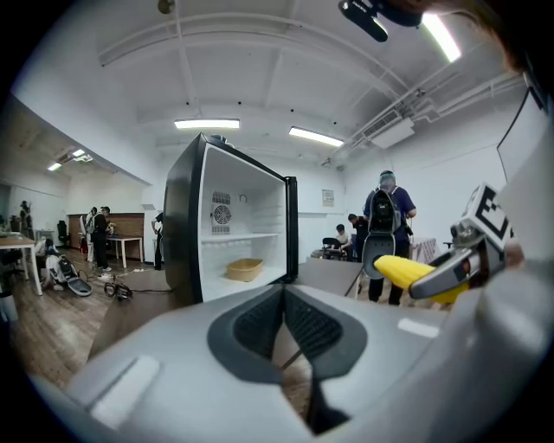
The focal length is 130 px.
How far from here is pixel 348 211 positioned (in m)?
4.150

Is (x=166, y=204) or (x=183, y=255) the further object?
(x=166, y=204)

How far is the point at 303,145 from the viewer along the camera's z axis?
3526 millimetres

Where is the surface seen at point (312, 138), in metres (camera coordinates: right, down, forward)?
(0.701, -1.782, 2.514)

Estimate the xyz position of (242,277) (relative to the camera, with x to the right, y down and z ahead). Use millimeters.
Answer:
(-138, 215, 454)

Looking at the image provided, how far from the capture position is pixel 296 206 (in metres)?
0.607

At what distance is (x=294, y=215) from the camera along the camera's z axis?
60.0 centimetres

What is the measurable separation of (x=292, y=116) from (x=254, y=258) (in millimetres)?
3160

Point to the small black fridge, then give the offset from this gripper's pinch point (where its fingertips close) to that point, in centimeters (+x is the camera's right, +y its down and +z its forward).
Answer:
[228,220], offset (-24.5, -5.2, 47.5)

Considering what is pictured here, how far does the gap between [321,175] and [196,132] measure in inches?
151.24

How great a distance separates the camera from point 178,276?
0.306 meters

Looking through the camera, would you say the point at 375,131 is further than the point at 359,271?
Yes

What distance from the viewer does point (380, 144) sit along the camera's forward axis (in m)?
2.434

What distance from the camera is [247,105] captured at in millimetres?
2148

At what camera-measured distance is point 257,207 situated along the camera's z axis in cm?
67.8

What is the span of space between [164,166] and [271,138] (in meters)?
3.091

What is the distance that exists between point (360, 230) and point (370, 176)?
172.7 cm

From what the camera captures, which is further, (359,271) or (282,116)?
(282,116)
